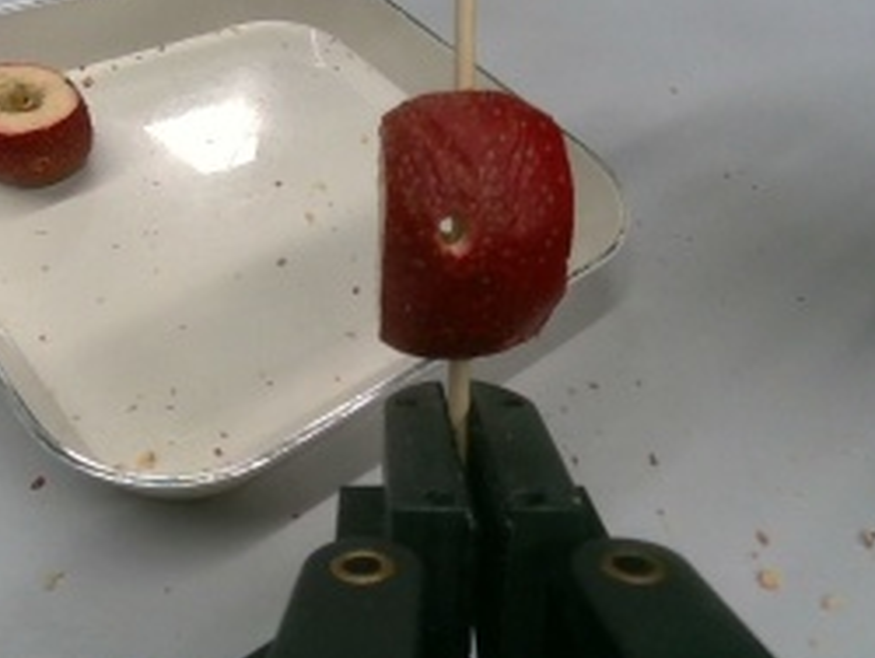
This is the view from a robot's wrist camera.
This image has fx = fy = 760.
width across the fruit ... 2 cm
range to the fruit ... 8 cm
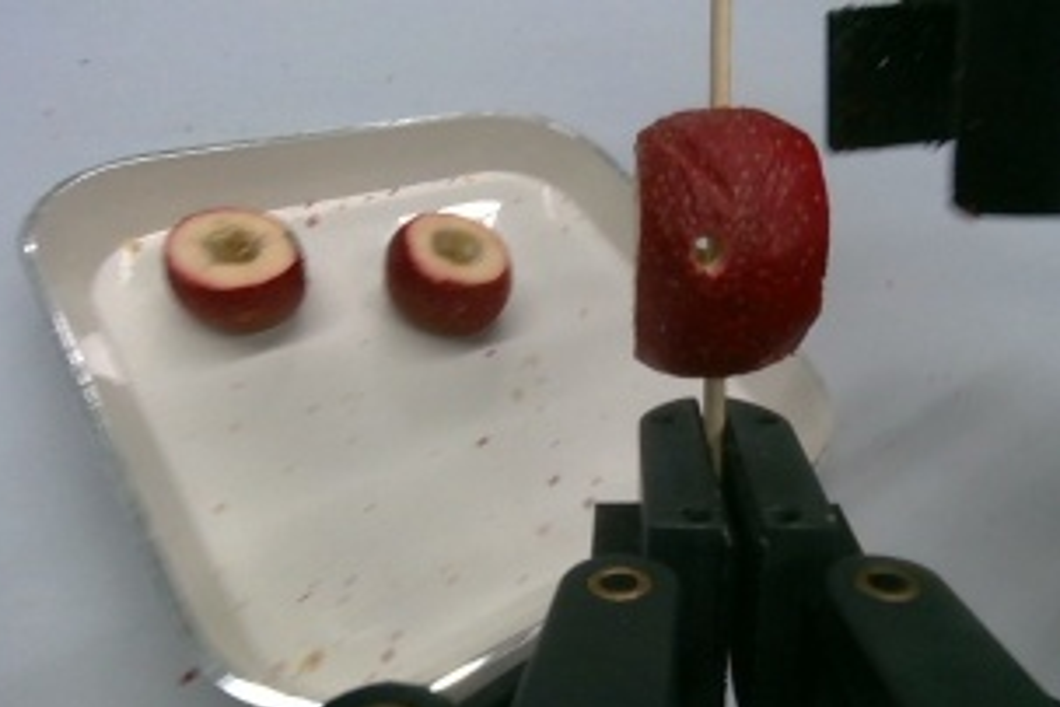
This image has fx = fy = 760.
width across the red fruit ... 2 cm
range to the red fruit ... 8 cm
